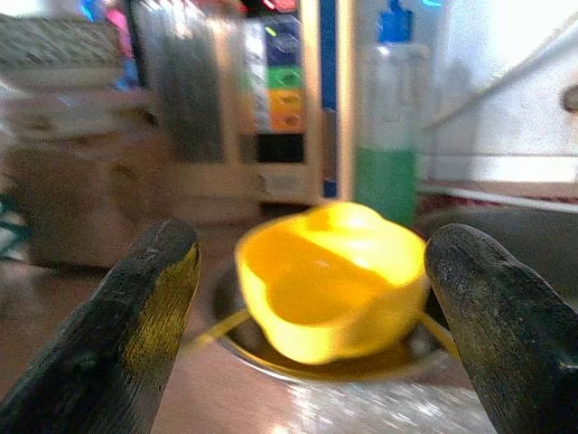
Operator: I want to know how far the spot at pixel (144, 293) is from the camera.
[A] 0.158 m [B] 0.104 m [C] 0.068 m
Robot: C
Operator: Could you check if the spot at pixel (59, 274) is closer to the camera than 0.6 m?
[A] No [B] Yes
Robot: B
Operator: How far back from the lens is the spot at pixel (524, 15)?
[A] 0.436 m [B] 0.297 m
Robot: A
Operator: depth from camera for the spot at pixel (192, 165)
[A] 0.331 m [B] 0.660 m [C] 2.618 m [D] 1.314 m
Robot: A
Operator: distance camera the spot at pixel (166, 62)
[A] 2.623 m [B] 0.608 m [C] 1.263 m [D] 0.293 m
Robot: D
Operator: The spot at pixel (94, 183) — depth?
[A] 0.189 m [B] 0.272 m
Robot: B
